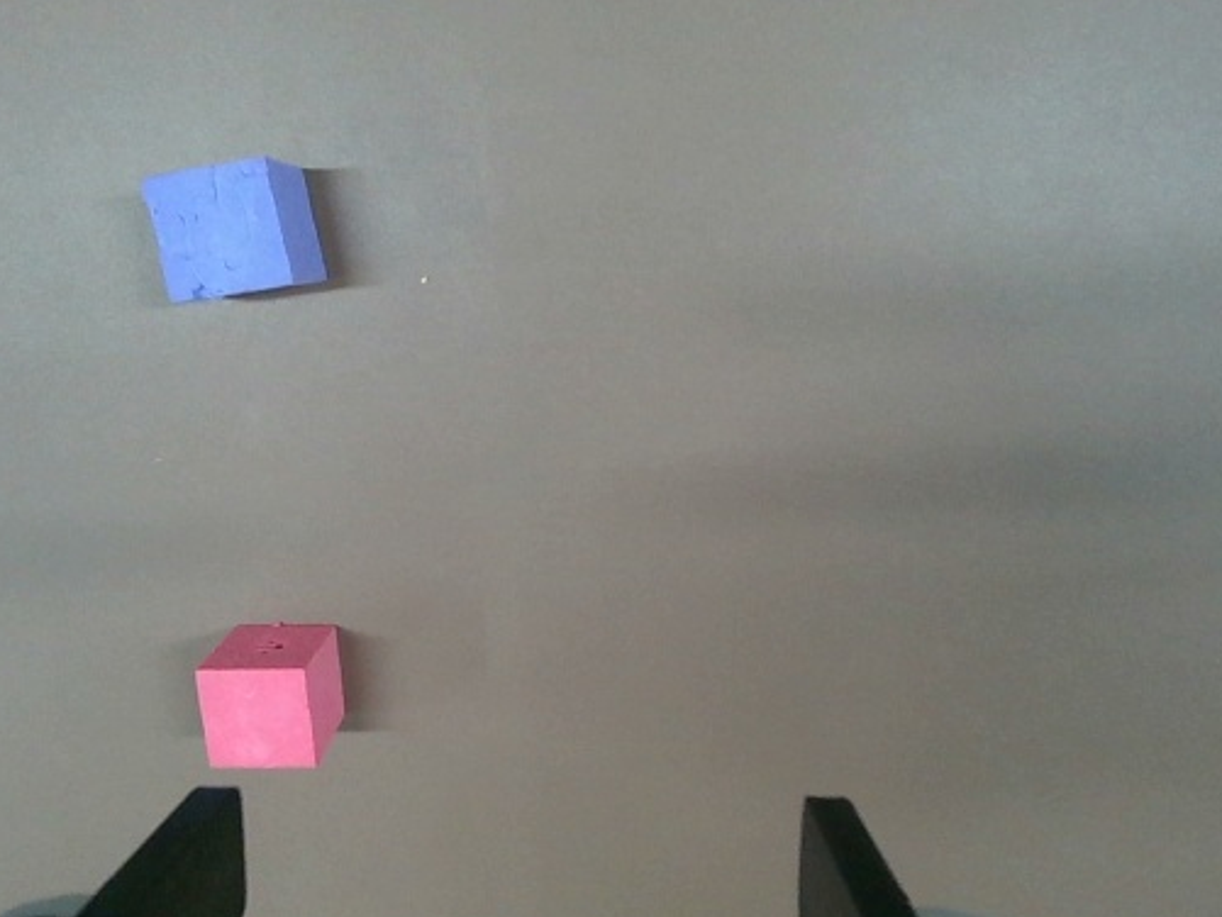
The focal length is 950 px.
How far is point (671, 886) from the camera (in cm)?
59.7
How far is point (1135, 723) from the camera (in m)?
0.559
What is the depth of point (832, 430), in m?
0.519
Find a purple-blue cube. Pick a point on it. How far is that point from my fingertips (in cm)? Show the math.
Where the fingertips would meet: pixel (524, 848), depth ≈ 16.4 cm
Purple-blue cube: pixel (230, 223), depth ≈ 44.5 cm
Forward = object depth - fingertip depth = 44.5 - 16.4 = 28.1 cm
Right of the fingertips ≈ -15.6 cm
Down from the fingertips ≈ -18.9 cm
Straight-line distance = √(forward² + right² + down²) = √(28.1² + (-15.6)² + (-18.9)²) = 37.3 cm
